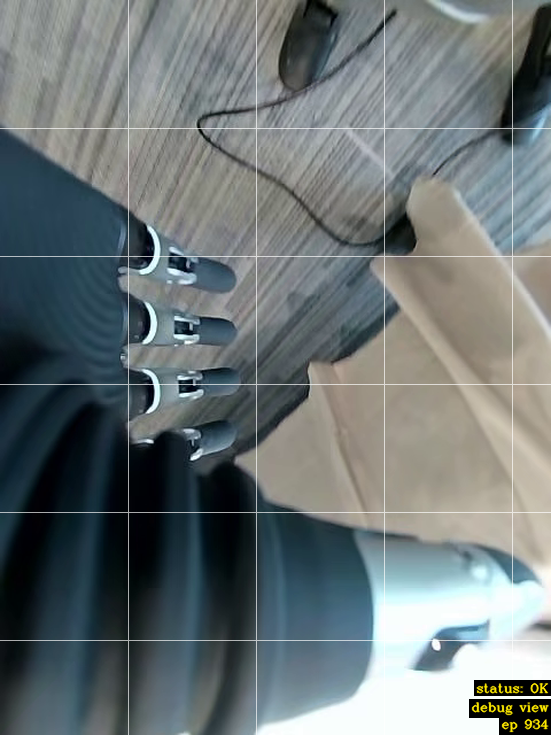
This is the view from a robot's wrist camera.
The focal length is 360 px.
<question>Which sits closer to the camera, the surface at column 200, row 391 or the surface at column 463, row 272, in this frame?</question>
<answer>The surface at column 200, row 391</answer>
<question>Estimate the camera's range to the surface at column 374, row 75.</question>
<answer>21.1 in</answer>
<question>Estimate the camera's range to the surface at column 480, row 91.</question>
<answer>21.6 in</answer>
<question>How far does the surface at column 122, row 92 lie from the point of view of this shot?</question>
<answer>21.3 in</answer>
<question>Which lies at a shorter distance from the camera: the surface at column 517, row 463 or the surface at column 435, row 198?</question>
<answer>The surface at column 517, row 463</answer>
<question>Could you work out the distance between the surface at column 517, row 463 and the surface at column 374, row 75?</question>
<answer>22.6 in</answer>
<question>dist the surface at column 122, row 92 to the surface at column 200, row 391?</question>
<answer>24.2 in</answer>
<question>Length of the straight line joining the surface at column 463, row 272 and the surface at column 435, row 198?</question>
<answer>6.9 in</answer>
